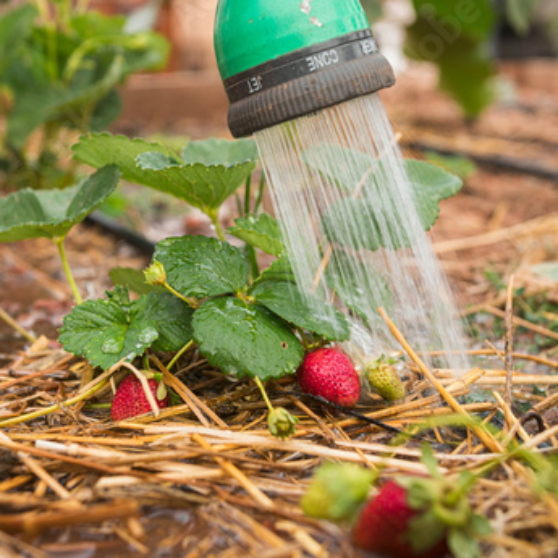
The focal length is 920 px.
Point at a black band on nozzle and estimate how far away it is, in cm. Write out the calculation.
Location: (306, 83)
Endpoints: (228, 110), (384, 57)
Size in pixels = √((384 − 228)² + (110 − 57)²) = 165 px
True size ≈ 5.8 cm
Depth = focal length × true size ÷ size in pixels = 920 × 5.8 ÷ 165 = 32.3 cm
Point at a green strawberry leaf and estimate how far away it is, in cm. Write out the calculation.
Location: (173, 169)
Endpoints: (73, 149), (245, 178)
Size in pixels = √((245 − 73)² + (178 − 149)²) = 174 px
True size ≈ 6.8 cm
Depth = focal length × true size ÷ size in pixels = 920 × 6.8 ÷ 174 = 36.0 cm
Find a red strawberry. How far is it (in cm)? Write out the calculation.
Location: (330, 377)
Endpoints: (303, 359), (358, 397)
Size in pixels = √((358 − 303)² + (397 − 359)²) = 67 px
True size ≈ 2.4 cm
Depth = focal length × true size ÷ size in pixels = 920 × 2.4 ÷ 67 = 33.0 cm
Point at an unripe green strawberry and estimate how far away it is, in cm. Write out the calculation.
Location: (337, 490)
Endpoints: (303, 510), (374, 471)
Size in pixels = √((374 − 303)² + (510 − 471)²) = 81 px
True size ≈ 2.4 cm
Depth = focal length × true size ÷ size in pixels = 920 × 2.4 ÷ 81 = 27.3 cm
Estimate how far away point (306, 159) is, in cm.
34.3
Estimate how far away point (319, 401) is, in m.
0.345
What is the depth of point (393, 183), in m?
0.351
